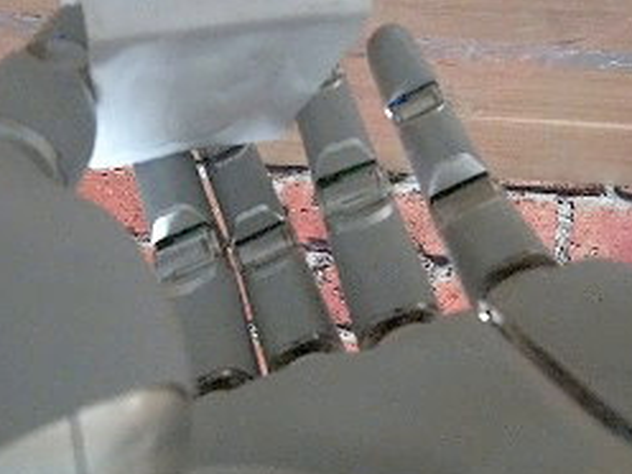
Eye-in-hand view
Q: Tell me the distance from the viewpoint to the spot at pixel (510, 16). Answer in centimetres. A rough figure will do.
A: 26
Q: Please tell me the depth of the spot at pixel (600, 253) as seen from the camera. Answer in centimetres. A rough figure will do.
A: 60
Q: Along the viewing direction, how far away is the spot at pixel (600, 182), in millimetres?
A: 586
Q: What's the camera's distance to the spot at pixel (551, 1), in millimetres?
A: 248
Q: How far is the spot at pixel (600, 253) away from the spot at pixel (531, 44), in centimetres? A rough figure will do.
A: 37
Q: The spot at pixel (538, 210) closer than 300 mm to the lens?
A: no
